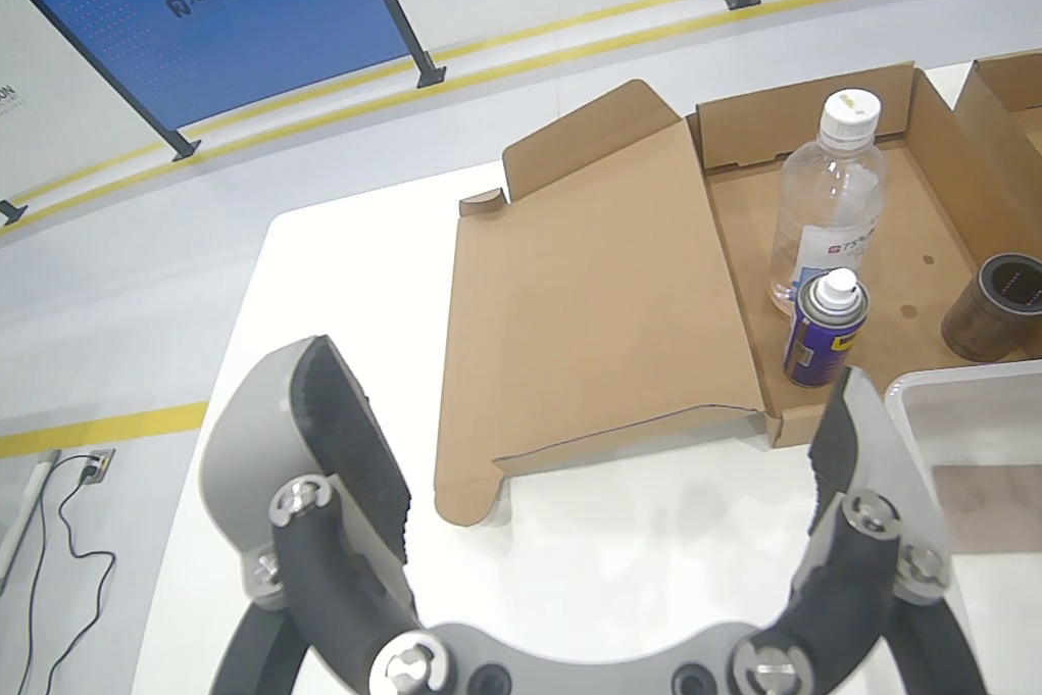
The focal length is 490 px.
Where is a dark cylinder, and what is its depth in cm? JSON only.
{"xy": [1015, 289], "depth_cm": 32.7}
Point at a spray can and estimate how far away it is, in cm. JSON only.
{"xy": [830, 315], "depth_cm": 30.1}
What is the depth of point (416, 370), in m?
0.470
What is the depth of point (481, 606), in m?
0.356
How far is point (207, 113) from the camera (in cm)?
247.2
